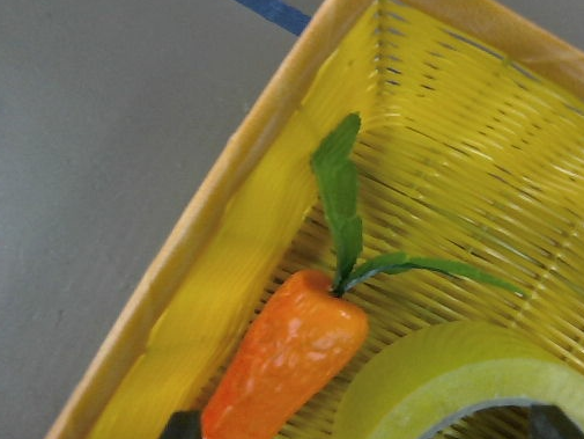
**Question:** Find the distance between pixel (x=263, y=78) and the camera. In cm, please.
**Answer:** Approximately 23cm.

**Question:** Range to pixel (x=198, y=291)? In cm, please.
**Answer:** About 18cm from the camera.

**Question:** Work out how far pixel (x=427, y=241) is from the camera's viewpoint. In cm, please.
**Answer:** It's 22cm away.

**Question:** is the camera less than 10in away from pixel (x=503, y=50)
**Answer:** yes

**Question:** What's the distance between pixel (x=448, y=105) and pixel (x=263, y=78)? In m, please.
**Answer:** I'd say 0.08m.

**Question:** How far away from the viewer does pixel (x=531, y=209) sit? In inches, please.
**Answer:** Maybe 9in.

